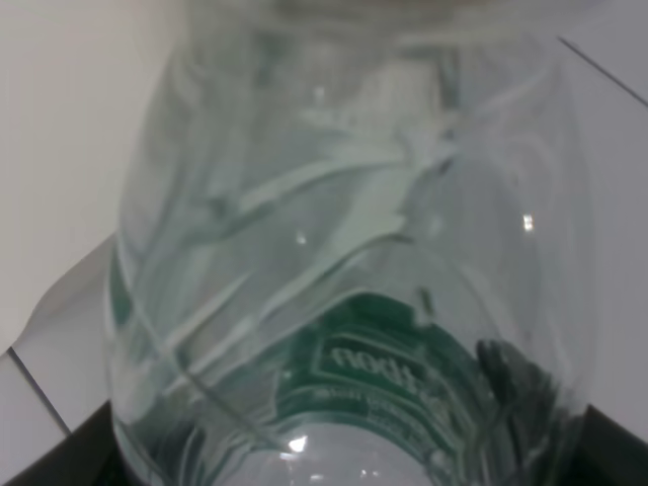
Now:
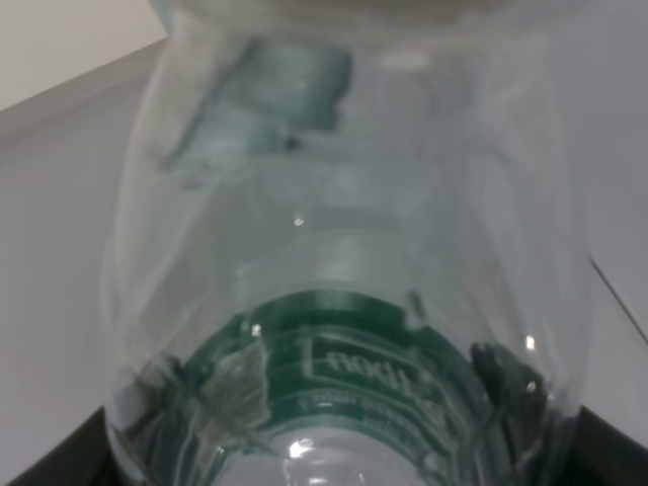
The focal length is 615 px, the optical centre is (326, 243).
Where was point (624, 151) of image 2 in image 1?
out of view
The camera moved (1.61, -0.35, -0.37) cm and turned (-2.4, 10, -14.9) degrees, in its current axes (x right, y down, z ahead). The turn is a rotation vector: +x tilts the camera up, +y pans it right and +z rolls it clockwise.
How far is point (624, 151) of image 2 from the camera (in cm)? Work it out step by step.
Same point in image 1: out of view, so can't triangulate
Estimated depth ≈ 35.2 cm
